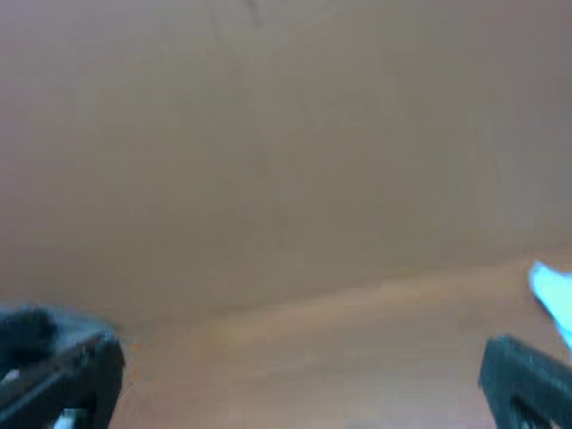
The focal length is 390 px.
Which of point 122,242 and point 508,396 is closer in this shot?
point 508,396

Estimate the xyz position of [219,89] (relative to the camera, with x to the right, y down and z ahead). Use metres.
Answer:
(-0.090, -0.171, 0.535)

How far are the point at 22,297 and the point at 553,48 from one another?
984mm

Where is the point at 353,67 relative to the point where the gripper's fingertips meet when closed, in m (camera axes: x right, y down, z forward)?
(0.087, -0.232, 0.419)

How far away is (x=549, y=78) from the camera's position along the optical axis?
50.9 centimetres

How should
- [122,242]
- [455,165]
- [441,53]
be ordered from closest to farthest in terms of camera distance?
[441,53] < [455,165] < [122,242]

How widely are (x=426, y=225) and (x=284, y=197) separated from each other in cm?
24.6

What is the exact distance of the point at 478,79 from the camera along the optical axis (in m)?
0.52

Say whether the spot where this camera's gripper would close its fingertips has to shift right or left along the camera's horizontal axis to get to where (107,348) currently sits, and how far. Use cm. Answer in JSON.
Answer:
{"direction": "left", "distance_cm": 4.5}

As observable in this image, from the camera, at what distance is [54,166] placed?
604 mm

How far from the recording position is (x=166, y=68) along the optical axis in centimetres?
52.0

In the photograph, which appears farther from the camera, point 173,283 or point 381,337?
point 173,283

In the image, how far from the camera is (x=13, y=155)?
596mm

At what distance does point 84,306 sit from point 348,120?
2.049ft

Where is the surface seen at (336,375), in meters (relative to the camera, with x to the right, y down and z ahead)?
(0.080, 0.251, 0.598)

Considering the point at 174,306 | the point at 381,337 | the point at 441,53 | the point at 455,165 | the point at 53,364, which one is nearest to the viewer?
the point at 53,364

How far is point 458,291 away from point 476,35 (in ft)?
1.34

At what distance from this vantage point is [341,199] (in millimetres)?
627

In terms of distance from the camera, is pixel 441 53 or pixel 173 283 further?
pixel 173 283

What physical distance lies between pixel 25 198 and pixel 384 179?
57.8 cm

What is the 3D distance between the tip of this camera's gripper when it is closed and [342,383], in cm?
54.5

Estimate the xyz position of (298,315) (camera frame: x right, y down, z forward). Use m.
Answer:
(0.025, 0.191, 0.735)

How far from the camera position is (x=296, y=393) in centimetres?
59.6

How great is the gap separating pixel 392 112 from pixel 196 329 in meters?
0.56

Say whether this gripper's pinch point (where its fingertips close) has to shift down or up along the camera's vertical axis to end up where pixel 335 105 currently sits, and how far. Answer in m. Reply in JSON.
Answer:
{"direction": "up", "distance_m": 0.189}

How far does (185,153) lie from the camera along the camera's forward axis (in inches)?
23.19

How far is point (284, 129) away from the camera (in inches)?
22.24
